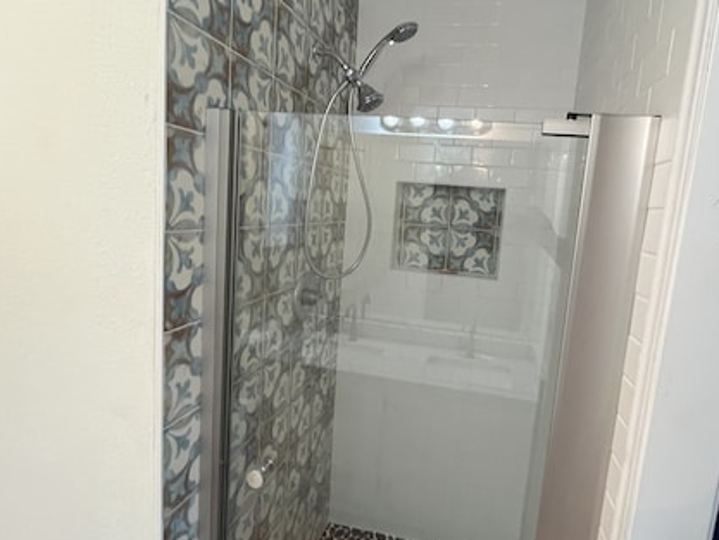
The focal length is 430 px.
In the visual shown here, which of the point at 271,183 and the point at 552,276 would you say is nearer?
the point at 271,183

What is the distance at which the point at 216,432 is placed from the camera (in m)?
1.13

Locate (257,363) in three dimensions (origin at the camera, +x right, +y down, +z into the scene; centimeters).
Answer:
(-30, 28, 135)

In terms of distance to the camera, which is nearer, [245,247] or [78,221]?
[78,221]

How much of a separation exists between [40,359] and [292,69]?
1.02 metres

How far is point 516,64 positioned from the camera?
1.72 metres

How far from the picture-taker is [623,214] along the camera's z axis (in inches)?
28.8

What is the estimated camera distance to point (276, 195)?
1.34m

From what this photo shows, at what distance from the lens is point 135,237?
933mm

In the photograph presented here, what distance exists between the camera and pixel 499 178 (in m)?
1.74

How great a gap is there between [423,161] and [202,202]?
1.06m

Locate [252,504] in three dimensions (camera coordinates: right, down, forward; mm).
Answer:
(-315, 719, 1377)

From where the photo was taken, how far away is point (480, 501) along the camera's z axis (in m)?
1.88

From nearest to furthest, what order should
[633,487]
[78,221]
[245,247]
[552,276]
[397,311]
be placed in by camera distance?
[633,487] → [78,221] → [245,247] → [552,276] → [397,311]

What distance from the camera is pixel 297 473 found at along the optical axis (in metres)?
1.73

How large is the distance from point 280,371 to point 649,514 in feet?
3.74

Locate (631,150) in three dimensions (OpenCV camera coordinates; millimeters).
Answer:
(489, -213, 710)

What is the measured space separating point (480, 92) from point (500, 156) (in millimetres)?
304

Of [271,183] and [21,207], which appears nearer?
[21,207]

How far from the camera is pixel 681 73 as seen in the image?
61cm

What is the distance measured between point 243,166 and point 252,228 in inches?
7.1

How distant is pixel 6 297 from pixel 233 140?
0.60m

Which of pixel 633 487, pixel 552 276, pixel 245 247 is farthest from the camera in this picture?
pixel 552 276
